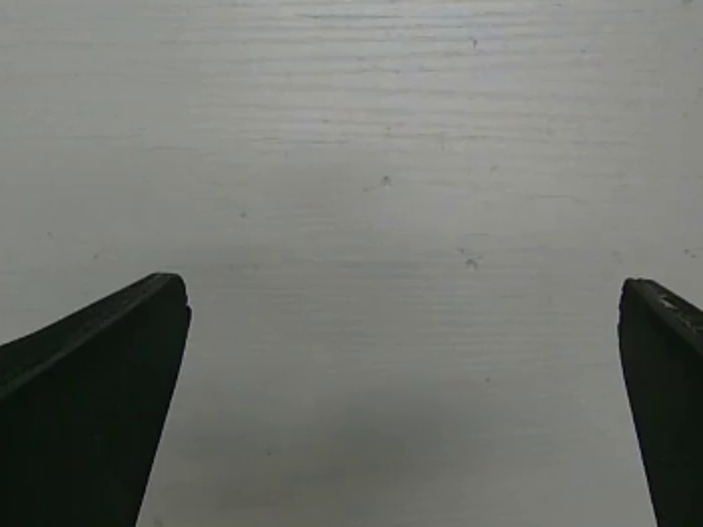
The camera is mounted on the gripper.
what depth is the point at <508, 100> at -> That's 27.0 cm.
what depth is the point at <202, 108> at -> That's 26.7 cm.
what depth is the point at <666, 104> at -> That's 27.2 cm.
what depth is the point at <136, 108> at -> That's 26.7 cm.
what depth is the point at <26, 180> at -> That's 26.8 cm.
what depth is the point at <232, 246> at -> That's 27.3 cm.
